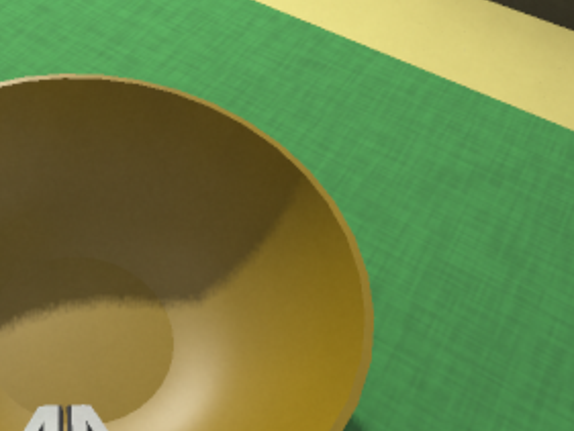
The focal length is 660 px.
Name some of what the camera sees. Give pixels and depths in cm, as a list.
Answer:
- bowl (88, 295): 28.3 cm

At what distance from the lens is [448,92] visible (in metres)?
0.455

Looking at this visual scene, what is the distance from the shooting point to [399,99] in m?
0.440

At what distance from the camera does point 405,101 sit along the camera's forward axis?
440 mm

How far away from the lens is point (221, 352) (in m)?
0.279
